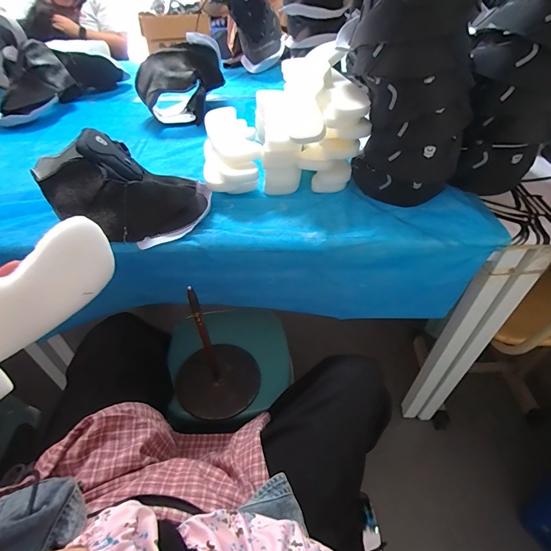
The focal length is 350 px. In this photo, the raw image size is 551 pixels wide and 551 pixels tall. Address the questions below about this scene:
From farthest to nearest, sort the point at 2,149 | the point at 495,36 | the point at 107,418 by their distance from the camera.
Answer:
the point at 2,149, the point at 495,36, the point at 107,418

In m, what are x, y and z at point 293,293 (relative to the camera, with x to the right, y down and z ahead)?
(0.036, 0.037, 0.693)

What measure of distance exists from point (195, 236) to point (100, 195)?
0.510 feet

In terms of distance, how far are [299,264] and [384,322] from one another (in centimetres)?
67.2

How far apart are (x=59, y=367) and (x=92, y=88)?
923mm

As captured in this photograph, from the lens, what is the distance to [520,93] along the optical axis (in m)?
0.549

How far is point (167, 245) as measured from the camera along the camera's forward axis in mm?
579

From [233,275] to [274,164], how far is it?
0.715ft

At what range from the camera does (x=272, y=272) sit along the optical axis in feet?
2.065

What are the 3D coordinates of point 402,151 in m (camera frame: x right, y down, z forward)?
(0.213, -0.208, 0.579)

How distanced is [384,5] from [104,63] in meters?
1.062

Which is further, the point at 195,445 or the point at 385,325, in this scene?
the point at 385,325

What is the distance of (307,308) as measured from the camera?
2.439 feet

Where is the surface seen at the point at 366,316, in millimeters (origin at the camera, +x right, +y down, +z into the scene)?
(198, 90, 755)

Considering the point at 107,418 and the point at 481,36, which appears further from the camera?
the point at 481,36

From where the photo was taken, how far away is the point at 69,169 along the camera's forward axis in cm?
52.3

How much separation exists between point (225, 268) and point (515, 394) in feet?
3.552

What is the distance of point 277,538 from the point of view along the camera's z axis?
24.8cm

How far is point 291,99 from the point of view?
74.0 cm

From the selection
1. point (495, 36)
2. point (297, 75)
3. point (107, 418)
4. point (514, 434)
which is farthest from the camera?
point (514, 434)

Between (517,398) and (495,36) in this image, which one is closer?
(495,36)

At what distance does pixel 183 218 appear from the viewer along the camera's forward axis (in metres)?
0.597

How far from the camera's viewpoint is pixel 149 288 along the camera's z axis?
68.2 centimetres
